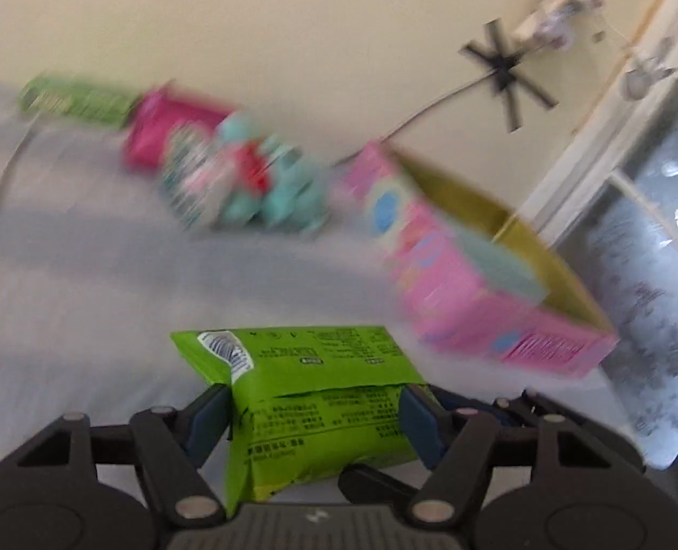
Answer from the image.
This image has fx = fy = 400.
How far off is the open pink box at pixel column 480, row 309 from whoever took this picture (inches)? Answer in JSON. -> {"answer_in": 11.7}
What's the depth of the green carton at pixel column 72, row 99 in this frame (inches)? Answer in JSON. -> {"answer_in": 11.9}
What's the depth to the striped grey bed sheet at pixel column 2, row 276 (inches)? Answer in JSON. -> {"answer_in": 6.6}
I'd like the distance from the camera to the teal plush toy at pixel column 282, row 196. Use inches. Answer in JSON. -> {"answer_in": 12.4}
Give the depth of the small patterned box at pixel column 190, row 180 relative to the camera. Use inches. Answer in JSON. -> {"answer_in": 10.6}
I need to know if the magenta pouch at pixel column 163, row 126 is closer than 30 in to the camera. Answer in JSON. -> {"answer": true}
